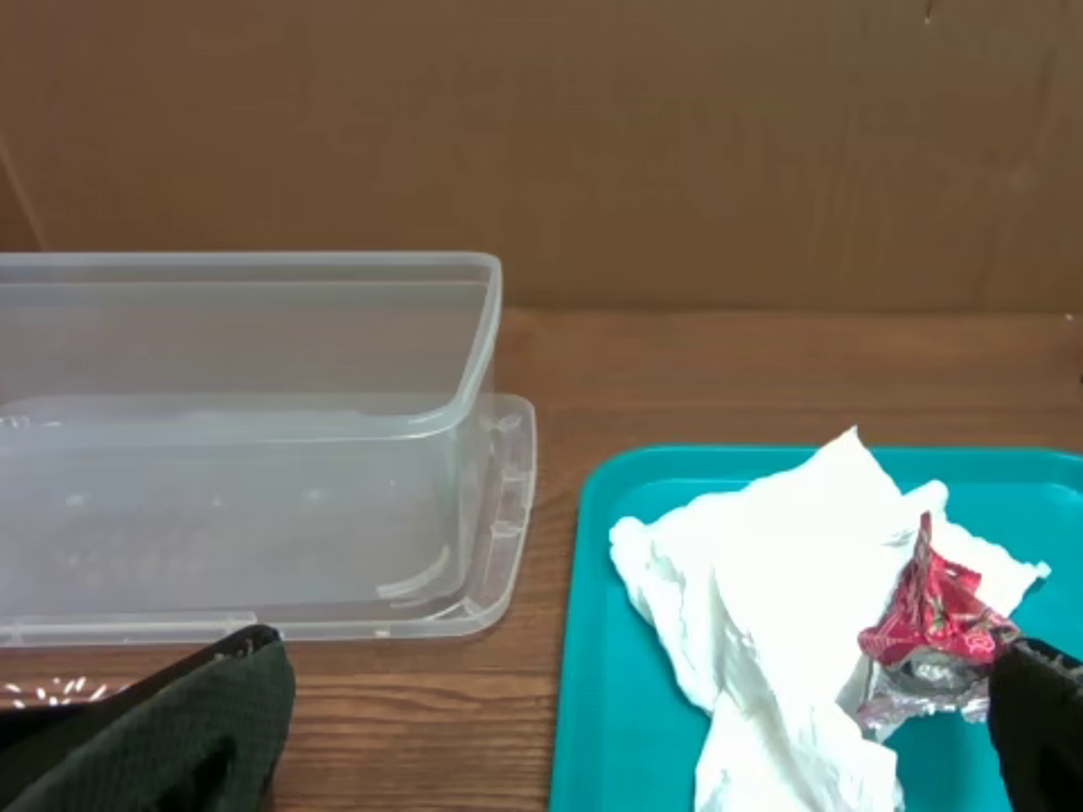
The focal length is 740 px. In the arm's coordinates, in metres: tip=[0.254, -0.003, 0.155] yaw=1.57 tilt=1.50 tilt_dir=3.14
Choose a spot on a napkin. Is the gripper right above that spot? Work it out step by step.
Napkin: pixel (756, 587)
Where the gripper would land: below the image
Error right in the image ≈ 0.051 m
Error up in the image ≈ 0.161 m
Image right, in the arm's axes = (cos(yaw), sin(yaw)) = (cos(1.57), sin(1.57)) = (0.001, 1.000)
Image up, in the arm's axes = (-sin(yaw), cos(yaw)) = (-1.000, 0.001)
Move = error right · image right + error up · image up = 0.051 · (0.001, 1.000) + 0.161 · (-1.000, 0.001) = (-0.161, 0.051) m
Goal = tip + move = (0.254, -0.003) + (-0.161, 0.051) = (0.093, 0.048) m
Length of the move = √((-0.161)² + 0.051²) = 0.169 m
Lined up (within 0.02 m)? 0.169 ≥ 0.02, so no
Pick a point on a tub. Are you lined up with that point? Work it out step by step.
Tub: pixel (215, 283)
Where the gripper would land: below the image
Error right in the image ≈ -0.229 m
Error up in the image ≈ 0.304 m
Image right, in the arm's axes = (cos(yaw), sin(yaw)) = (cos(1.57), sin(1.57)) = (0.001, 1.000)
Image up, in the arm's axes = (-sin(yaw), cos(yaw)) = (-1.000, 0.001)
Move = error right · image right + error up · image up = -0.229 · (0.001, 1.000) + 0.304 · (-1.000, 0.001) = (-0.304, -0.229) m
Goal = tip + move = (0.254, -0.003) + (-0.304, -0.229) = (-0.050, -0.232) m
Length of the move = √((-0.304)² + (-0.229)²) = 0.381 m
Lined up (within 0.02 m)? 0.381 ≥ 0.02, so no
